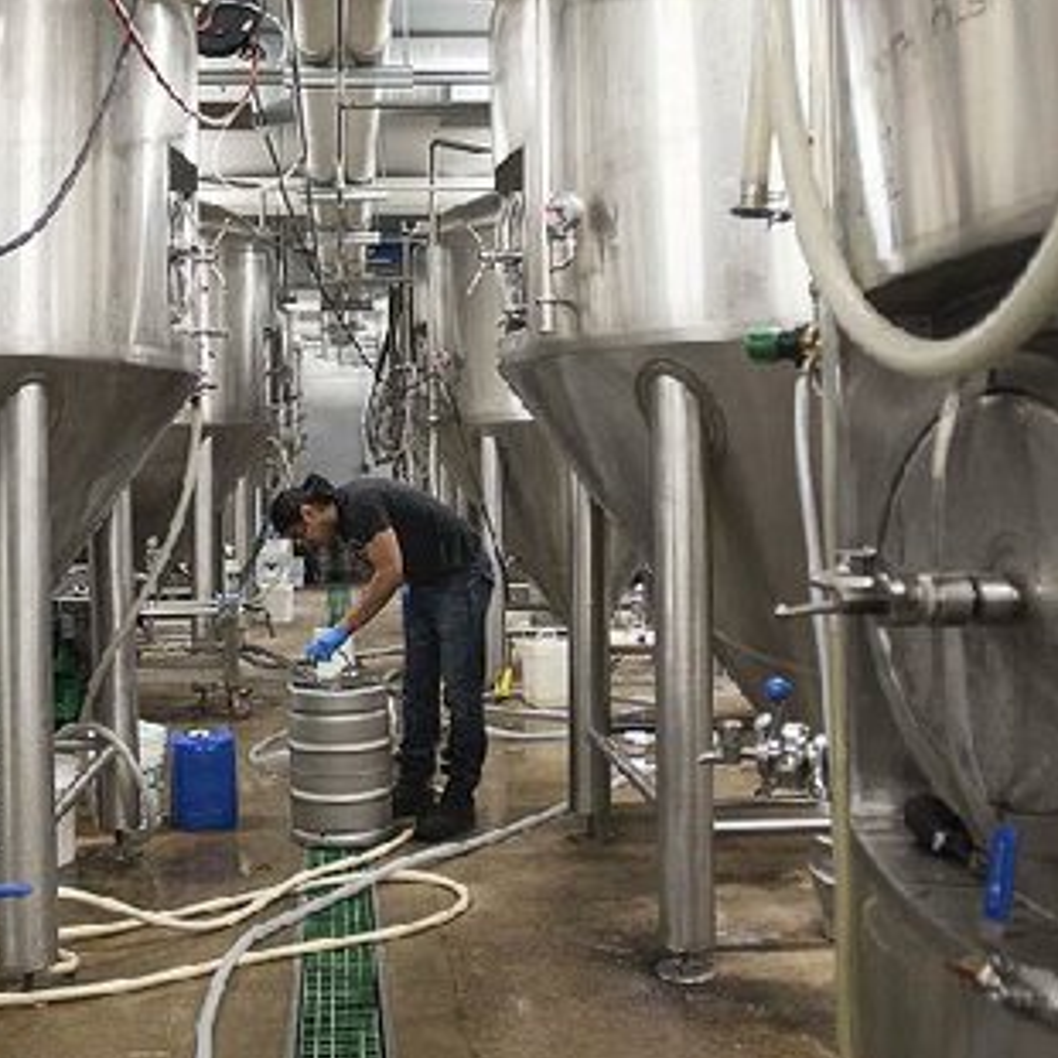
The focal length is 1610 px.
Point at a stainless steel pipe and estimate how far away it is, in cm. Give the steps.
Location: (684, 674)
Endpoints: (677, 380), (691, 981)
Apparent span = √((691 − 677)² + (981 − 380)²) = 601 px
True span ≈ 149.1 cm
Depth = focal length × true span ÷ apparent span = 1610 × 149.1 ÷ 601 = 399.4 cm
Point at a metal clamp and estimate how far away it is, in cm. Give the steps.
Location: (912, 595)
Endpoints: (776, 605), (1028, 602)
Apparent span = √((1028 − 776)² + (605 − 602)²) = 252 px
True span ≈ 26.7 cm
Depth = focal length × true span ÷ apparent span = 1610 × 26.7 ÷ 252 = 170.6 cm
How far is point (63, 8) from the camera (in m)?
3.583
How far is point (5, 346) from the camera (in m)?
3.533
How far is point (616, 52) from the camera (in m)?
3.923
